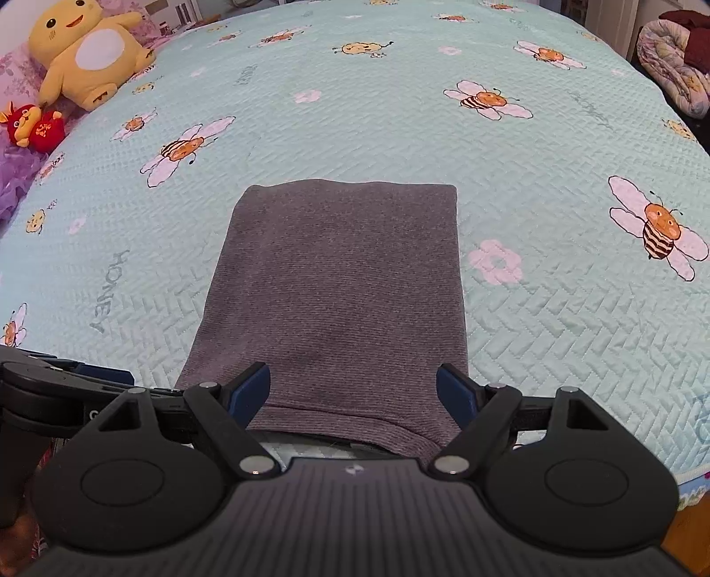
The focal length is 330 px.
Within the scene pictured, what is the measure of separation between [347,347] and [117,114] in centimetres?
99.5

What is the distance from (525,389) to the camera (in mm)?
235

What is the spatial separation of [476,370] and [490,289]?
77mm

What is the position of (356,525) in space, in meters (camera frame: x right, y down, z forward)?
(0.000, 0.038, 0.044)

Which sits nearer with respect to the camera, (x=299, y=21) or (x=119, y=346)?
(x=119, y=346)

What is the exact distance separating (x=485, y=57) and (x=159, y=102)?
2.575 feet

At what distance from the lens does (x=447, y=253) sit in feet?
0.87

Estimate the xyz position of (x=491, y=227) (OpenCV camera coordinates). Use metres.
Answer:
(0.138, -0.064, 0.318)

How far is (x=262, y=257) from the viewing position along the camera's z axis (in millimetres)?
279

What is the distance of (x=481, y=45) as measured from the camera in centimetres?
58.1

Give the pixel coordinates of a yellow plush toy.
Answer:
(89, 49)

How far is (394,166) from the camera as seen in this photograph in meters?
0.38

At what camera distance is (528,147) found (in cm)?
37.7

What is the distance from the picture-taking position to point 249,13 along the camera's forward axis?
3.583 feet

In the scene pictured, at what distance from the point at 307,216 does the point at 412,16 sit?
888mm

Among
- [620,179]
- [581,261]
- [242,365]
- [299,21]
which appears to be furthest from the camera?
[299,21]

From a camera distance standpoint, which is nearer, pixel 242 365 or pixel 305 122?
pixel 242 365

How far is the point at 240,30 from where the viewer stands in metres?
0.88
